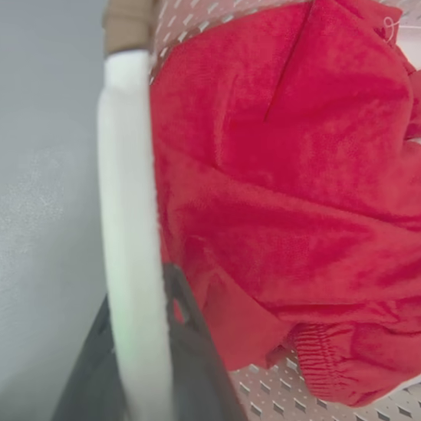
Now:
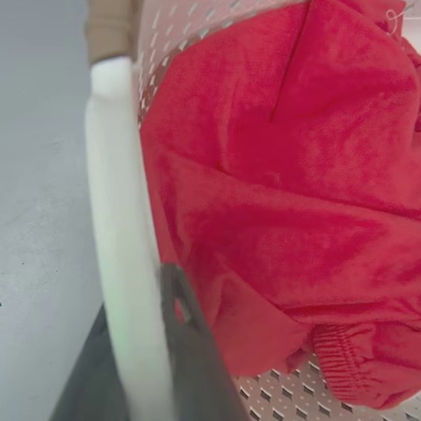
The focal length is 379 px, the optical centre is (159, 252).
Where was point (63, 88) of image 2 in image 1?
[23, 30]
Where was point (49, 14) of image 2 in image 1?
out of view
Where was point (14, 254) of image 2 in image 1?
out of view
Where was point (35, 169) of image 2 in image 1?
out of view
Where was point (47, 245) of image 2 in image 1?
out of view
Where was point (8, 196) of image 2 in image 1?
out of view
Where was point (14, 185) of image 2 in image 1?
out of view
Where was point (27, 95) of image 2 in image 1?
out of view
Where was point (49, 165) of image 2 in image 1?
out of view
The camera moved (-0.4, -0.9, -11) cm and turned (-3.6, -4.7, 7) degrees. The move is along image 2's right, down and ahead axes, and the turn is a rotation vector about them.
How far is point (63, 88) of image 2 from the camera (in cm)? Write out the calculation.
Match in image 1: (23, 30)
Lens distortion: small
Corrected for the turn = (23, 30) rotated by (3.6, 4.7, -7) degrees = (25, 21)
Shift in y = 21 - 88 = -67 px
Pixels from centre = 21 - 252 = -231 px
Depth = (focal length · move down - pixels from centre · move ahead) / shift = (379 · (-0.9) - (-231) · (-11)) / (-67) = (-341.1 - 2541) / (-67) = -2882.1 / (-67) = 43.0 cm
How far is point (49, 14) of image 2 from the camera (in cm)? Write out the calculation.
Match in image 1: out of view, so can't triangulate
Depth by eye ≈ 40.5 cm
